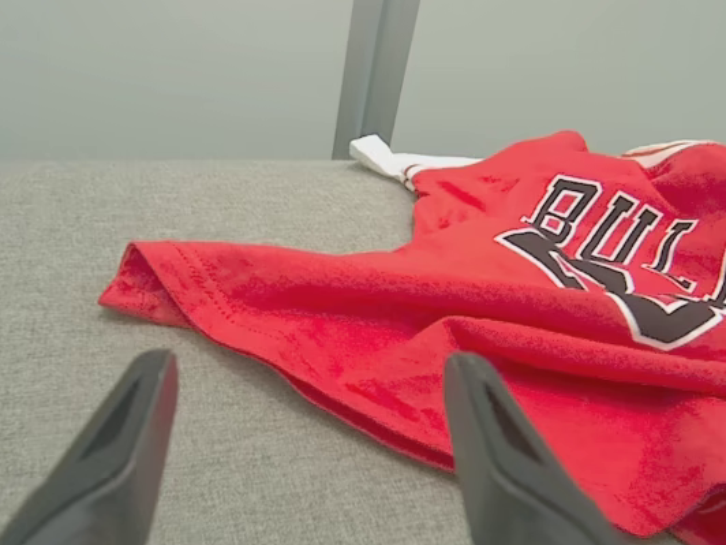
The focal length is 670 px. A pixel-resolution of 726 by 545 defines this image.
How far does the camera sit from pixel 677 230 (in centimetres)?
36.9

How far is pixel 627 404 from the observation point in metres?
0.260

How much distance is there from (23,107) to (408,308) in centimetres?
53.8

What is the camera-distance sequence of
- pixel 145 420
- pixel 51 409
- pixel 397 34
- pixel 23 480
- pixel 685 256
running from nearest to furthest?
1. pixel 145 420
2. pixel 23 480
3. pixel 51 409
4. pixel 685 256
5. pixel 397 34

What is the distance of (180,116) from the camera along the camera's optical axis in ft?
2.265

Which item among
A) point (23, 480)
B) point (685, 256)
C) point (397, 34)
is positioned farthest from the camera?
point (397, 34)

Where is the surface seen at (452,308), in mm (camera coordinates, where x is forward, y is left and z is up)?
(260, -34, -13)

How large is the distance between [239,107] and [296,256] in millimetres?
492

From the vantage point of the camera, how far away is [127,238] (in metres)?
0.313

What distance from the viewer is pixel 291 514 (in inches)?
7.72

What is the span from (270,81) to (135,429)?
2.190 ft

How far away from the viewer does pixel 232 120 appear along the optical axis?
714mm

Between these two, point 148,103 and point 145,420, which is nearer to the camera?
point 145,420

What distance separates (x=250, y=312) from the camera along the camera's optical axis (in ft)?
0.837

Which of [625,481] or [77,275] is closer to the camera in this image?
[625,481]

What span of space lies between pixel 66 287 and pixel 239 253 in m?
0.079

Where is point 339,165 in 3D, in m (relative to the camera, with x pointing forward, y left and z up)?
(0.455, 0.016, 0.072)

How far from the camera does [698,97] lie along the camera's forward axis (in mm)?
921

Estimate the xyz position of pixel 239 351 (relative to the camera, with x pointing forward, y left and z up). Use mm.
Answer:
(235, 44, -28)

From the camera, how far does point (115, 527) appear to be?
74 millimetres

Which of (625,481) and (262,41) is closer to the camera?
(625,481)

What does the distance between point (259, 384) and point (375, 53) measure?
0.578m

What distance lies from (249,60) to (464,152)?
0.295 metres
